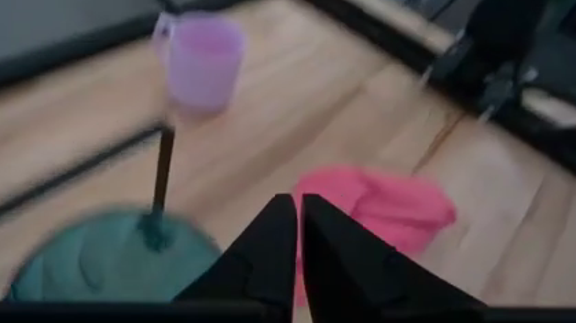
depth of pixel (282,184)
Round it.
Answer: ~20 inches.
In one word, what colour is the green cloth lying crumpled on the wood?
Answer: Pink
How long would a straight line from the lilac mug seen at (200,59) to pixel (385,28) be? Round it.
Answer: ~17 inches.
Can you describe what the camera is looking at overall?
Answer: The blurry view looks down at a pale wooden surface with a light purple mug, a crumpled pink cloth and a rounded teal object on it. Dark bars and other dark equipment show around the edges. The dark gripper fingers are at the bottom, in front of the pink cloth.
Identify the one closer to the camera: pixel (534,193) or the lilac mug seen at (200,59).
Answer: The lilac mug seen at (200,59).
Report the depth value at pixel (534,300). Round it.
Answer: ~20 inches.
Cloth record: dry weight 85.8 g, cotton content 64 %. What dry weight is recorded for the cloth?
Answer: 85.8 g
